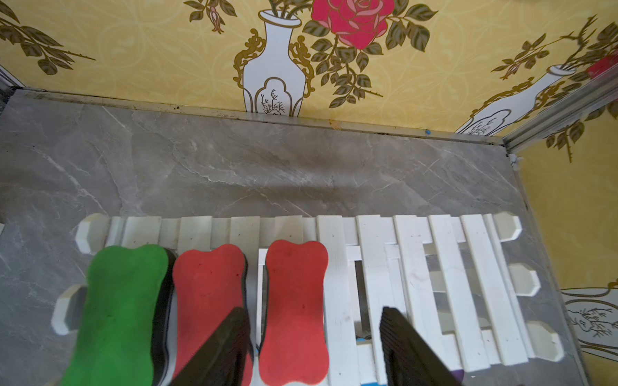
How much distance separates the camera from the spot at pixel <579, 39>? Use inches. 15.5 inches
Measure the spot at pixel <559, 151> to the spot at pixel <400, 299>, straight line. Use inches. 27.3 inches
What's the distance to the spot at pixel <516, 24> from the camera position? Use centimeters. 37.1 centimeters
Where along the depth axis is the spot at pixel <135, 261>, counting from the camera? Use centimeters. 12.6 centimeters
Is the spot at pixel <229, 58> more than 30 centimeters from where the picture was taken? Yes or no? yes
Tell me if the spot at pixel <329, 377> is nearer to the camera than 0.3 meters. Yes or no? yes
